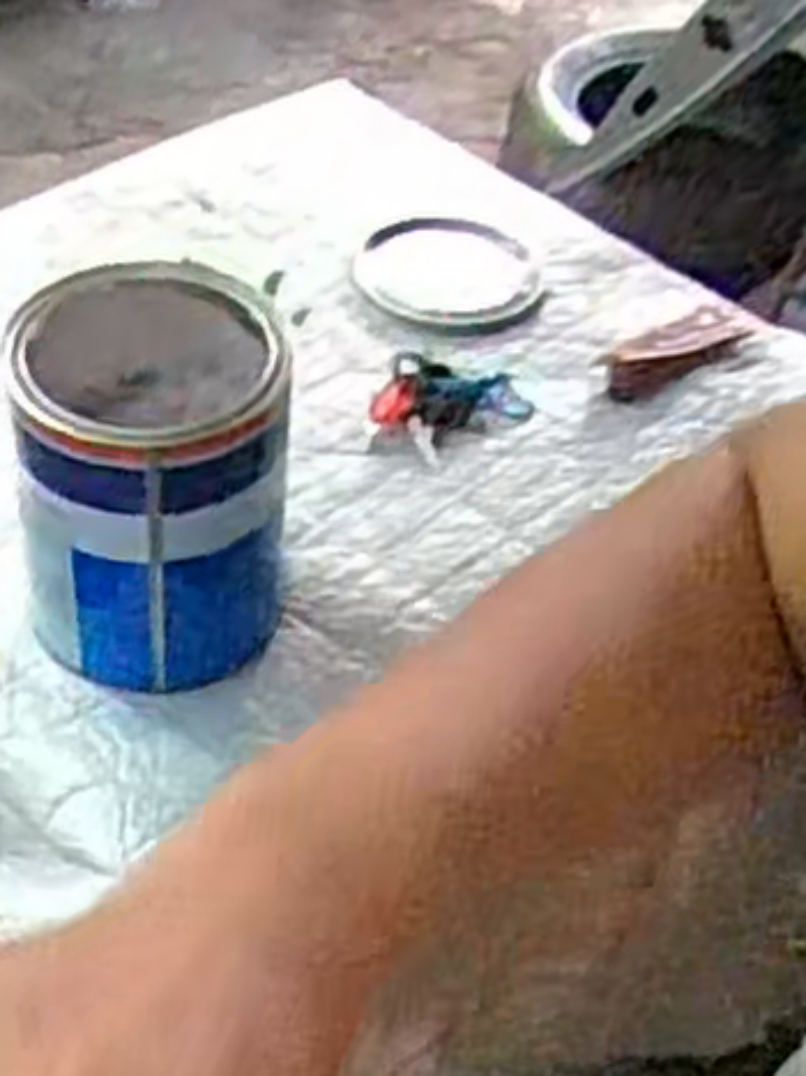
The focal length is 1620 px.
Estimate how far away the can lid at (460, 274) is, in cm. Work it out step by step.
Edge pixels: (351, 277), (543, 277)
Actual span ≈ 15.9 cm
Span in the image = 543 − 351 = 192 px
Depth = focal length × actual span ÷ span in the image = 1620 × 15.9 ÷ 192 = 134.2 cm
